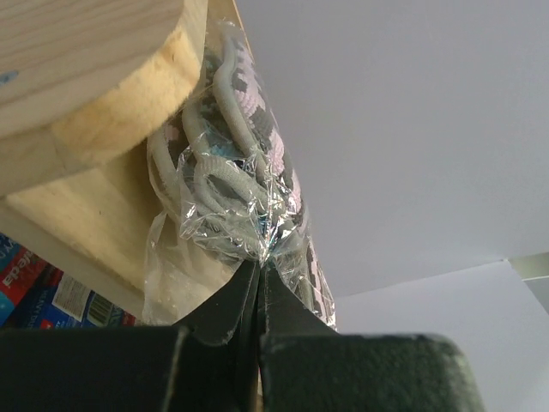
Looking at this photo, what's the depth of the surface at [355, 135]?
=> 19.2 in
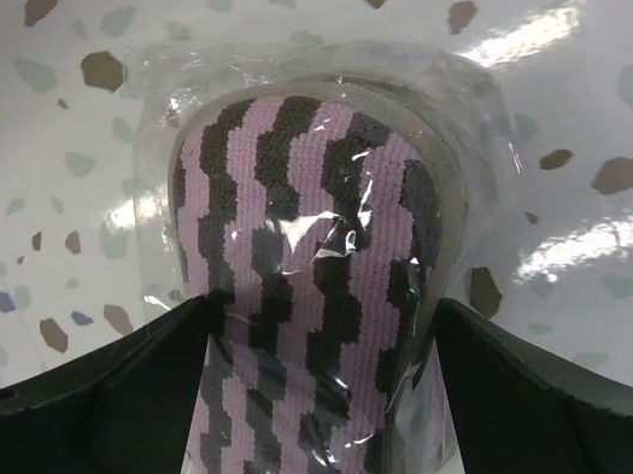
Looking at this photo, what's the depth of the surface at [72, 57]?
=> 7.8 in
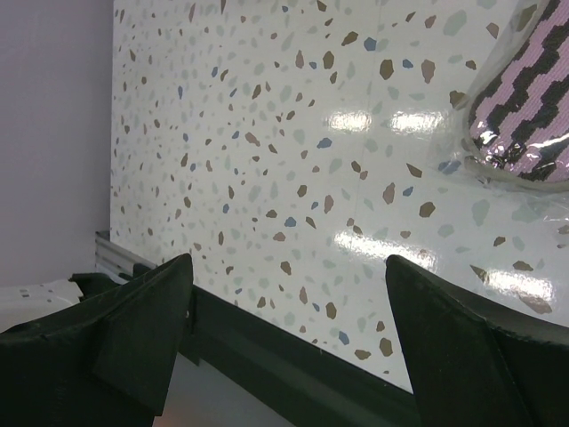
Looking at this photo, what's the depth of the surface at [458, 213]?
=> 11.8 in
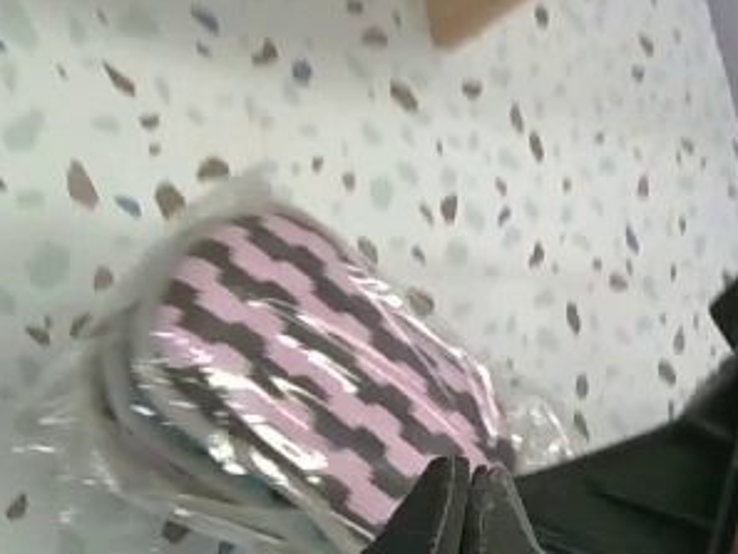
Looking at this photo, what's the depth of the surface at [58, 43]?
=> 17.9 in
